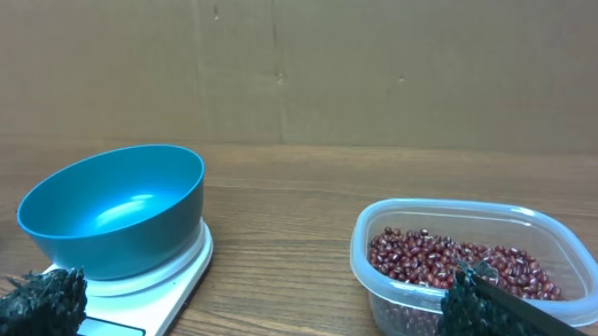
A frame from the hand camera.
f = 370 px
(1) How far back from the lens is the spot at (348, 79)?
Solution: ~59.2 cm.
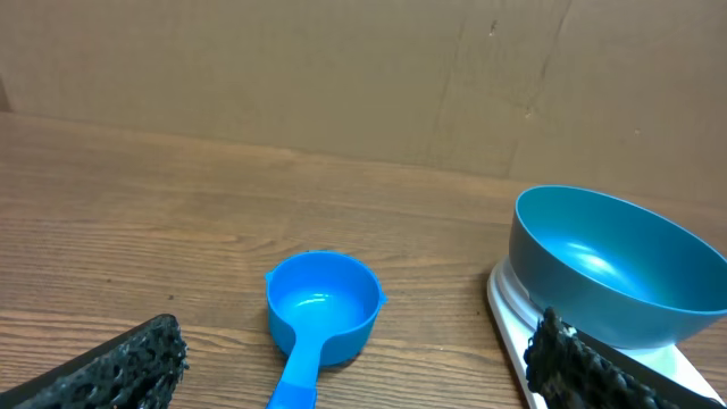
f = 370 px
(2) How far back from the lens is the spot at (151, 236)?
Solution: ~37.0 cm.
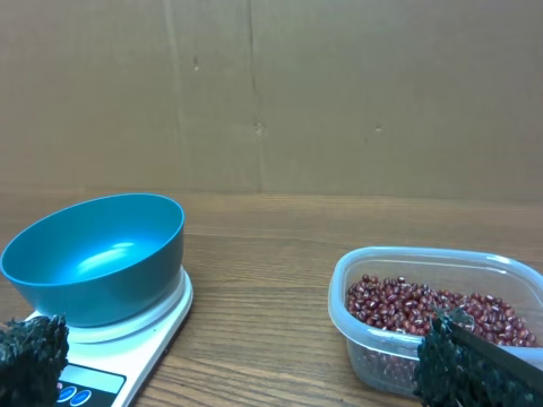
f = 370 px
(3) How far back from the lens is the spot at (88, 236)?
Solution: ~40.4 cm.
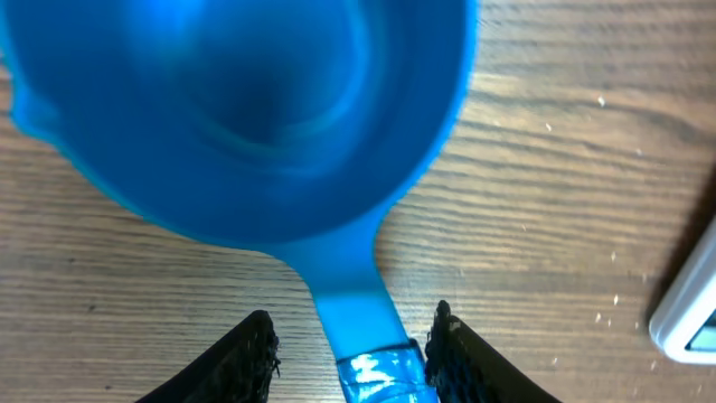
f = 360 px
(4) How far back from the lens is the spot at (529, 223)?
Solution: ~14.0 cm.
